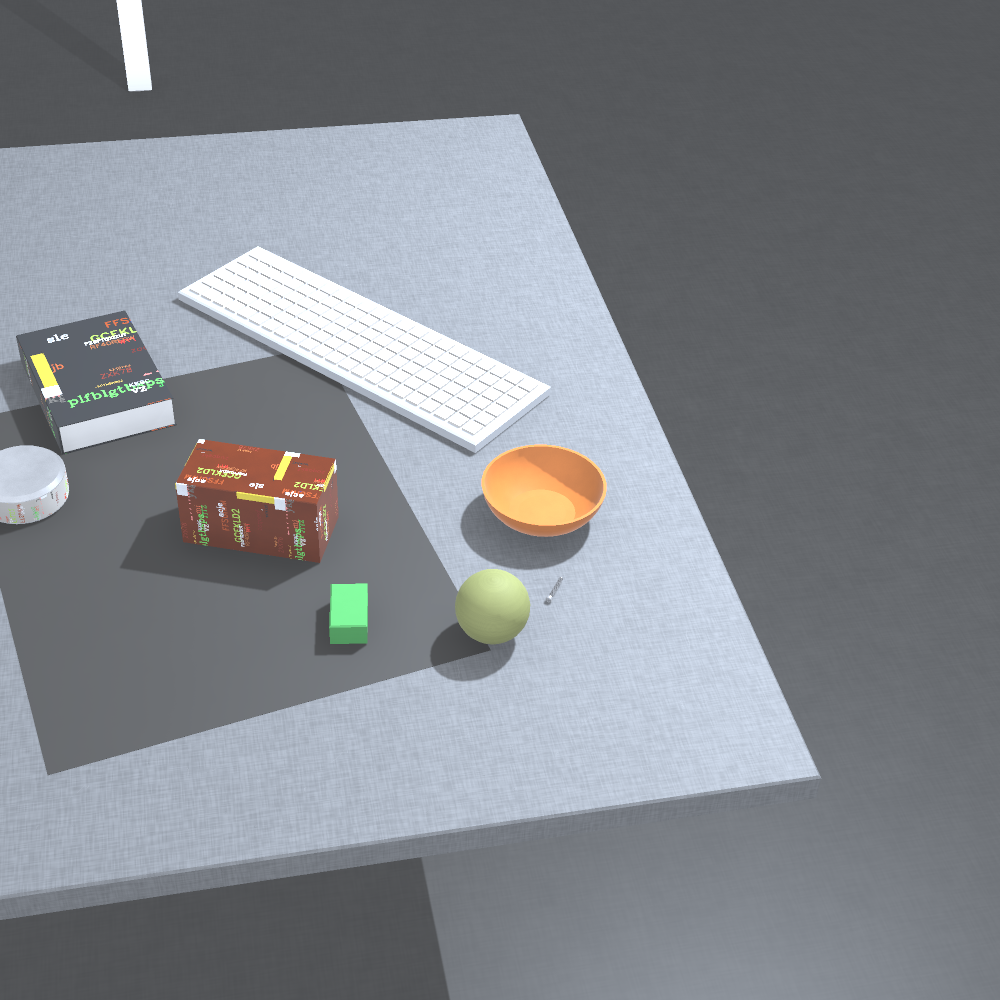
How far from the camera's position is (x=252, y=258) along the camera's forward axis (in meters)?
1.822

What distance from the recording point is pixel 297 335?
1.707m

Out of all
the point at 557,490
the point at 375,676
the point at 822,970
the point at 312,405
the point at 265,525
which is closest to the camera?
the point at 375,676

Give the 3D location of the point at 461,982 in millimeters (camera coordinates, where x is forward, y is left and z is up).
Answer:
(1910, 47, -594)

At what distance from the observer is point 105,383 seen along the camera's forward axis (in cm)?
159.9

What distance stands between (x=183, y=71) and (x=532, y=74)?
2.786 ft

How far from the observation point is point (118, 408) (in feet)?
5.145

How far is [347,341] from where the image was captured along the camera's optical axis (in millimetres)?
1705

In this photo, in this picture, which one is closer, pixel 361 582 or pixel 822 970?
pixel 361 582

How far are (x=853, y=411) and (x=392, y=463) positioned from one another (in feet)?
4.786

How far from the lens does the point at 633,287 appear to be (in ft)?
10.182

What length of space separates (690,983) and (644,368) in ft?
4.237

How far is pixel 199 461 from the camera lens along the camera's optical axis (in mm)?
1448

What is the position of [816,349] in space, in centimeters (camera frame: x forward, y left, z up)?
(296.1, -60.5, 28.7)

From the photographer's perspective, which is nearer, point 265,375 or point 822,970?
point 265,375

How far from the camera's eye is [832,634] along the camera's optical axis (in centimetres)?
238.5

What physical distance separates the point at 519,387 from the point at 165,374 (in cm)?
38.3
